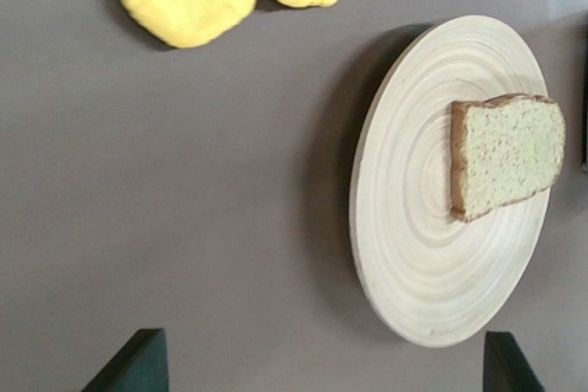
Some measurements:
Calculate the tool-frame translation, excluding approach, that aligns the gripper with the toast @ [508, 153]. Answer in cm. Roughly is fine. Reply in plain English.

Jog 16 centimeters right and 4 centimeters up.

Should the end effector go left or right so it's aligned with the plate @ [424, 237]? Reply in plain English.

I'm going with right.

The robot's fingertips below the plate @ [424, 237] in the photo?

Yes.

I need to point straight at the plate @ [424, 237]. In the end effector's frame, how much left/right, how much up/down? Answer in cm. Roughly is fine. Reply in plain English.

Move 7 centimeters right and 4 centimeters down.

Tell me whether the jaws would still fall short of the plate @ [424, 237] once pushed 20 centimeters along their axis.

yes

